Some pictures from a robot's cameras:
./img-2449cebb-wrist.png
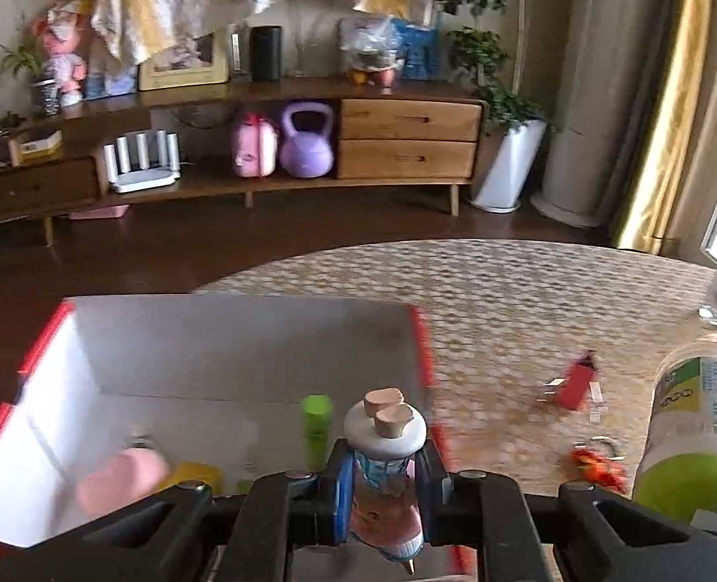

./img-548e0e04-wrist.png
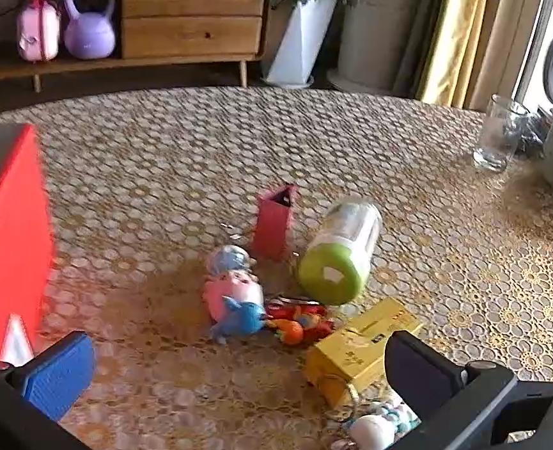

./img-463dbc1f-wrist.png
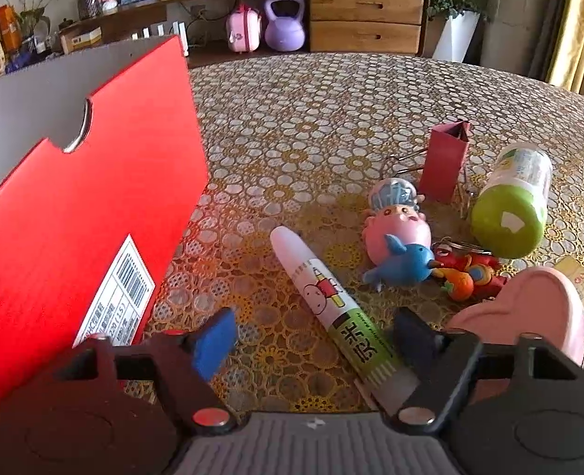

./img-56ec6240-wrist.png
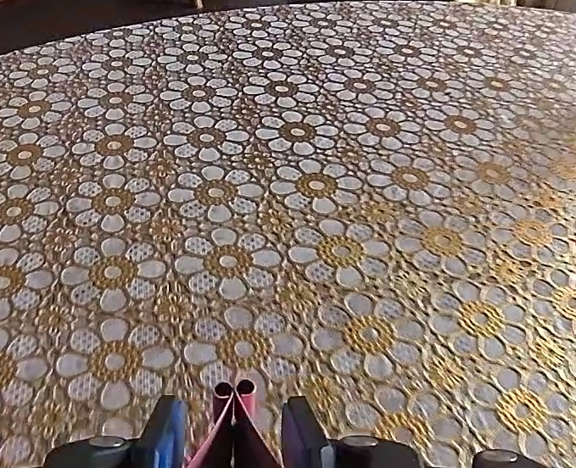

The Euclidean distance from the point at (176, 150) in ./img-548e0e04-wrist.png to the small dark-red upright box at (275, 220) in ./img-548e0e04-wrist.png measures 17 centimeters.
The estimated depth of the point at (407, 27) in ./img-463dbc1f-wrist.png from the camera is 126 centimeters.
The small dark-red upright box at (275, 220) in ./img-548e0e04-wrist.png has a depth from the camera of 33 centimeters.
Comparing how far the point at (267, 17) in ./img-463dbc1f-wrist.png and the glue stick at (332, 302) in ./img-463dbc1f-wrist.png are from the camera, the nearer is the glue stick at (332, 302) in ./img-463dbc1f-wrist.png.
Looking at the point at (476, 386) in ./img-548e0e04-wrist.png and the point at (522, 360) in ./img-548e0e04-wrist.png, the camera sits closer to the point at (476, 386) in ./img-548e0e04-wrist.png.
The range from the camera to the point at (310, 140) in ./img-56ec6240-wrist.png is 33 centimeters.
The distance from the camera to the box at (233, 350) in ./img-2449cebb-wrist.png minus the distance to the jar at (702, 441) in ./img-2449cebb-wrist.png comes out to 26 centimeters.
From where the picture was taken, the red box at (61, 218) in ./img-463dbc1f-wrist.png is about 10 centimeters away.
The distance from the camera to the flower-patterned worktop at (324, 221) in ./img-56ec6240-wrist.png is 28 centimeters.
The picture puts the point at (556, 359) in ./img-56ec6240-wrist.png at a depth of 24 centimeters.
